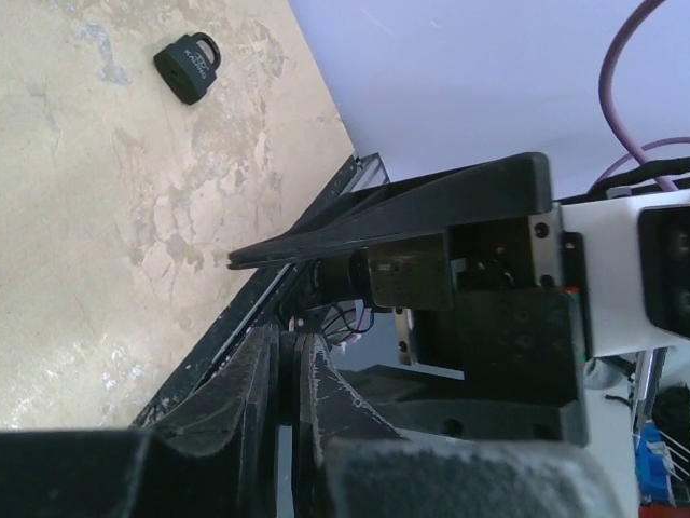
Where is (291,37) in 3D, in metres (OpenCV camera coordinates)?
(-0.078, -0.320, 0.665)

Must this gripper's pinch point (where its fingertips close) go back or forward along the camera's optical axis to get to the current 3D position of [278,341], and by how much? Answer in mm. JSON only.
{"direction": "back", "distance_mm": 22}

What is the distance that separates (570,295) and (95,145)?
384 mm

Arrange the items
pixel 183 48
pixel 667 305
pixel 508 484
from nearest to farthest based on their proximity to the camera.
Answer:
1. pixel 508 484
2. pixel 667 305
3. pixel 183 48

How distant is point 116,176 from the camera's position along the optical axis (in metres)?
0.401

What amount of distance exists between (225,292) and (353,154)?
1.246ft

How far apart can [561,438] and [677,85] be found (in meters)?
0.607

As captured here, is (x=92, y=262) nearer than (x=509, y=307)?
No

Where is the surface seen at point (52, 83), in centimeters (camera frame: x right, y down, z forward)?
(-24.1, -14.4, 36.3)

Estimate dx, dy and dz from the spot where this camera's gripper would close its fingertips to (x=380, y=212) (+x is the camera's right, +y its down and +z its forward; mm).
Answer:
(31, -44, 36)

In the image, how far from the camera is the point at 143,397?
1.297ft

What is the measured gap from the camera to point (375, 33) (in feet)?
2.285

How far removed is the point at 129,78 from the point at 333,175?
34.1 centimetres

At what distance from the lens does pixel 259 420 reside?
0.259 ft

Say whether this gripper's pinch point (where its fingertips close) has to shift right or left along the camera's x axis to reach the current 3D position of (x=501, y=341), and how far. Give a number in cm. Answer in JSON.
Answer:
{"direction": "right", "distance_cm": 8.0}

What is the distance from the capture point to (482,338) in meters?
0.193

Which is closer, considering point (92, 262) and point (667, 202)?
point (667, 202)

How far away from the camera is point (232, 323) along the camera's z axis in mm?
495

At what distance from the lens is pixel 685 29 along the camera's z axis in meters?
0.559

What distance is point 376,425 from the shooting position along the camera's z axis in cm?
7.5

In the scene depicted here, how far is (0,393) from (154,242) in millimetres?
174

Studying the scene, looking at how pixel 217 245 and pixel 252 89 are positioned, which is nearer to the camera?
pixel 217 245

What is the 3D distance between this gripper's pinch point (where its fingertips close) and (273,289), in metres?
0.416

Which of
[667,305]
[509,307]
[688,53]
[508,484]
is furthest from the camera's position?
[688,53]

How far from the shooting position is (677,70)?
58.5cm

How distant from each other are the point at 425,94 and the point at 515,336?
61.2 centimetres

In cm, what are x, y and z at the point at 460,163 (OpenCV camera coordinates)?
(18.7, -15.5, 76.9)
